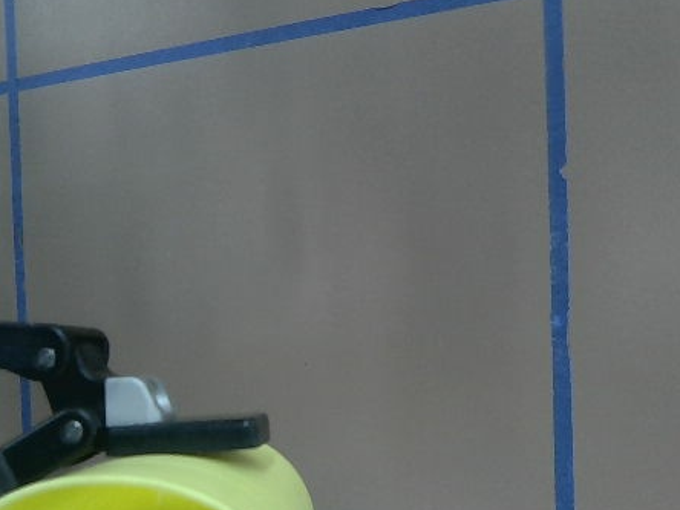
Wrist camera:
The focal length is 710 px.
**Question:** Let me know whether the spot at pixel x=640, y=333 is farther from the camera than 20 cm. Answer yes or no.
**Answer:** Yes.

**Question:** Say the depth of the spot at pixel x=510, y=132. Give it in centimeters. Number only.
**Answer:** 40.6

**Question:** Compute the depth of the spot at pixel x=487, y=253 in camera coordinates. Give it in centimeters. Number only.
**Answer:** 41.0

**Question:** What's the distance from my viewpoint to the spot at pixel x=567, y=409 (centimeters)? Number only.
**Answer:** 39.2

**Question:** Depth estimate for the spot at pixel x=296, y=127, please. Give it in centimeters. Number only.
**Answer:** 45.6

**Question:** Looking at this photo, what's the depth of the spot at pixel x=475, y=149 (centimeters)? Number only.
**Answer:** 41.3

**Question:** please estimate depth for the spot at pixel x=412, y=325
Give it in centimeters. Number only.
**Answer:** 42.6

